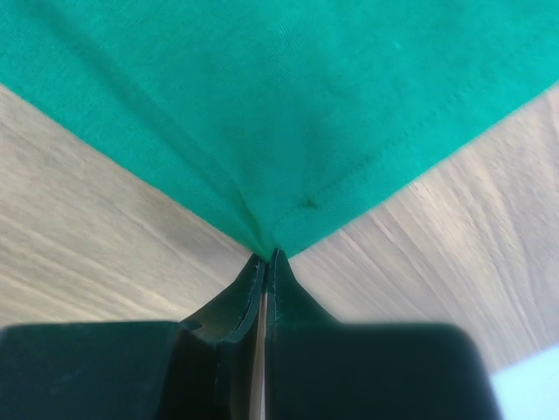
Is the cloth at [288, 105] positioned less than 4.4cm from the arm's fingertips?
no
